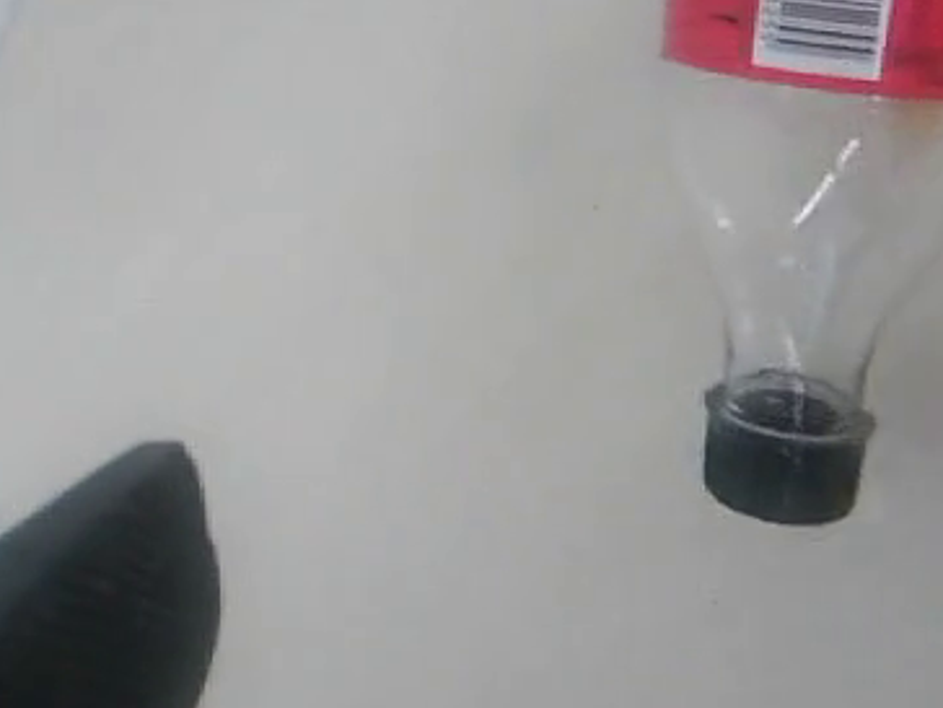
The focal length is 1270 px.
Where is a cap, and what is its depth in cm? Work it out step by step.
Position in the image: (781, 447)
Edges: (705, 453), (863, 453)
Size in the image = 863 − 705 = 158 px
True size ≈ 2.9 cm
Distance = focal length × true size ÷ size in the image = 1270 × 2.9 ÷ 158 = 23.3 cm
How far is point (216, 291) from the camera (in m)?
0.44
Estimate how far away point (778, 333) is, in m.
0.23
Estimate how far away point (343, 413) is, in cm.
39.4
